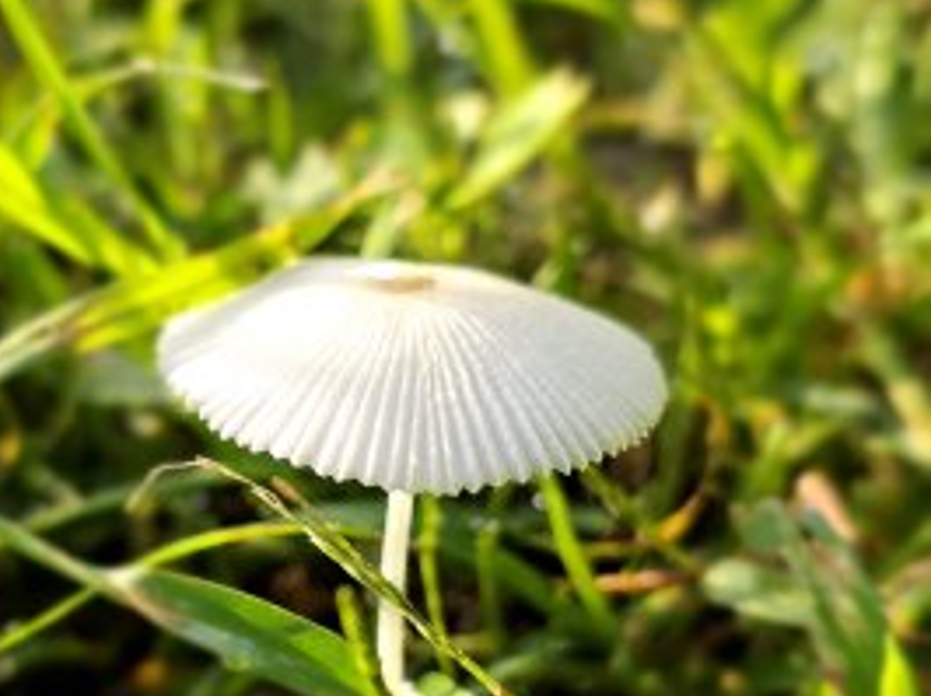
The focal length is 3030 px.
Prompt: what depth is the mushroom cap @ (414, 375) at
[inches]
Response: 8 in.

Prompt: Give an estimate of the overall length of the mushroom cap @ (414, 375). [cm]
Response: 3 cm.

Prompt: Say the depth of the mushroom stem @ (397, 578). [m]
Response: 0.21 m.

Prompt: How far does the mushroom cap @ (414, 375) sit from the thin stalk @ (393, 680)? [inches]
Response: 1 in.

